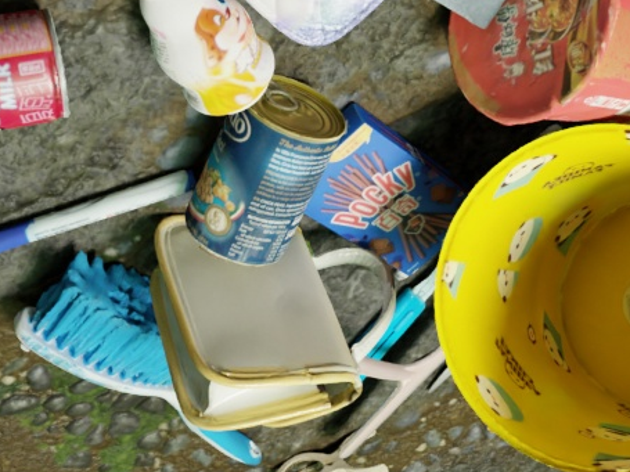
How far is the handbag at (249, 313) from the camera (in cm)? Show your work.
Edge pixels: (162, 342), (374, 343)
Physical size parallel to the image plane ≈ 14.9 cm
Size in the image = sqrt((374 - 162)^2 + (343 - 342)^2) = 212 px
Focal length ≈ 1270 px
Depth = focal length * physical size / size in the image = 1270 * 14.9 / 212 = 89.3 cm
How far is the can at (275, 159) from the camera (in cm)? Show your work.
Edge pixels: (306, 84), (218, 255)
Physical size parallel to the image plane ≈ 13.0 cm
Size in the image = sqrt((306 - 218)^2 + (255 - 84)^2) = 192 px
Depth = focal length * physical size / size in the image = 1270 * 13.0 / 192 = 86.0 cm
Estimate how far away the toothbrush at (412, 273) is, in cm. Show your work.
Edge pixels: (562, 126), (402, 286)
Physical size parallel to the image plane ≈ 17.9 cm
Size in the image = sqrt((562 - 402)^2 + (286 - 126)^2) = 226 px
Depth = focal length * physical size / size in the image = 1270 * 17.9 / 226 = 100.6 cm
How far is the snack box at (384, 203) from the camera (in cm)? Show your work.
Edge pixels: (330, 157), (445, 233)
Physical size parallel to the image plane ≈ 10.3 cm
Size in the image = sqrt((445 - 330)^2 + (233 - 157)^2) = 138 px
Depth = focal length * physical size / size in the image = 1270 * 10.3 / 138 = 94.8 cm
